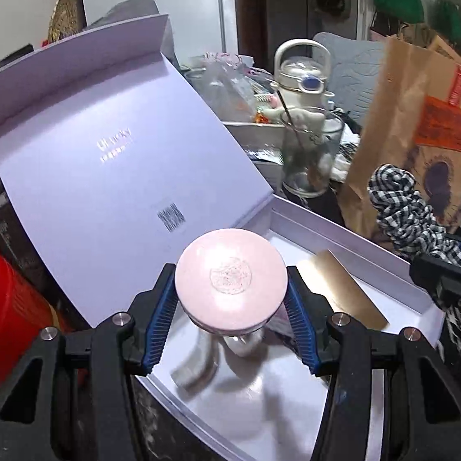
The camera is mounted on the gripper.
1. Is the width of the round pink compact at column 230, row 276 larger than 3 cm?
yes
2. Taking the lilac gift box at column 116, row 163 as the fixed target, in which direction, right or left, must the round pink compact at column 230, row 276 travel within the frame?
left
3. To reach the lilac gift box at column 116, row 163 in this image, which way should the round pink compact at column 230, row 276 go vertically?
up
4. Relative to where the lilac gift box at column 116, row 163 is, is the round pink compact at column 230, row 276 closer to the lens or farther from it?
closer
